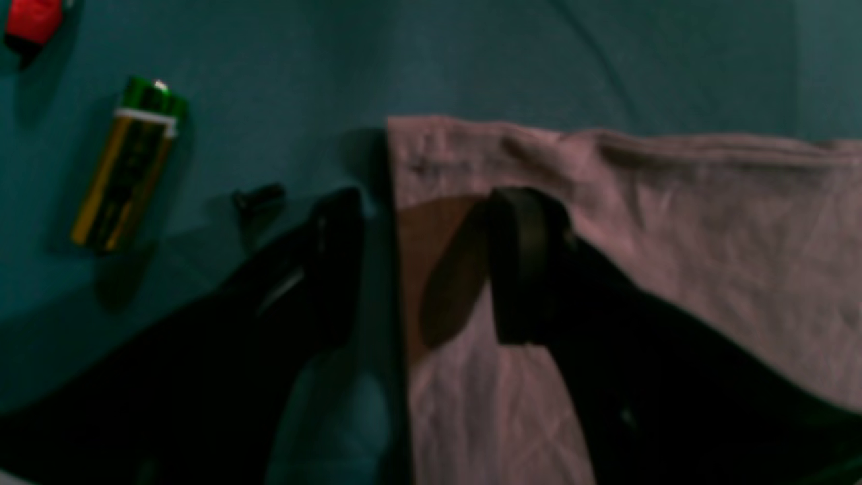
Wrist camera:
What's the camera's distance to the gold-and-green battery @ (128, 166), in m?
~0.10 meters
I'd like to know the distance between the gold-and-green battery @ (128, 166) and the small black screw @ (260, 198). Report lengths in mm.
~37 millimeters
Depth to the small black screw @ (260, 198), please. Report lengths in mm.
~110 millimeters
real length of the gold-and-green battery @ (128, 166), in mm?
~53 millimeters
